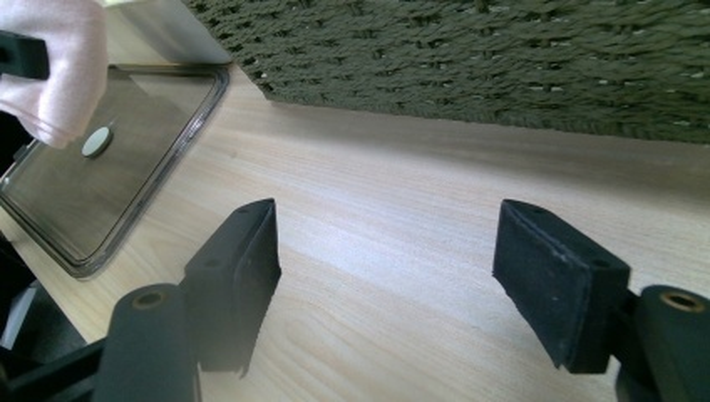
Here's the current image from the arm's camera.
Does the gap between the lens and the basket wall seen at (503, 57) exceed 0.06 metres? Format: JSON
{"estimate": true}
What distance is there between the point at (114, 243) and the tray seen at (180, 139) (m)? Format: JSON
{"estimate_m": 0.093}
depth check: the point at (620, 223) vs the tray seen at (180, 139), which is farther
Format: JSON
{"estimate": "tray seen at (180, 139)"}
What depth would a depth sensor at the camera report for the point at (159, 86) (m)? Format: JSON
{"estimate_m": 0.370}
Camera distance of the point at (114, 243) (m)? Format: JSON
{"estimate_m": 0.266}
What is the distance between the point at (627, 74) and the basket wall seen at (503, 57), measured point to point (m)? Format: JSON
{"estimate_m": 0.040}
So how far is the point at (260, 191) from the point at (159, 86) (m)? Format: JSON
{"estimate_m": 0.230}
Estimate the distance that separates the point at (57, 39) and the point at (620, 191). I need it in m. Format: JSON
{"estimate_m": 0.296}
